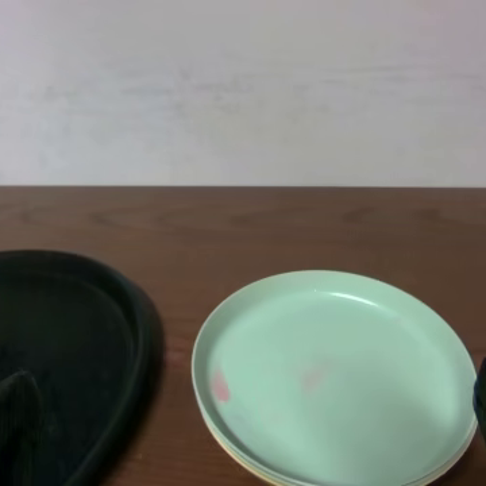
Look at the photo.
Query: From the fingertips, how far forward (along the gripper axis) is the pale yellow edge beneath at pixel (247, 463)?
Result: Approx. 9.7 cm.
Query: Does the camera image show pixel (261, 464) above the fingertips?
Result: No.
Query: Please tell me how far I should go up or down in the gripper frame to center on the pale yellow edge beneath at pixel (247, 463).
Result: 14.2 cm down.
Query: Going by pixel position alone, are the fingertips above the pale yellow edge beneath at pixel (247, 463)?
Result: Yes.
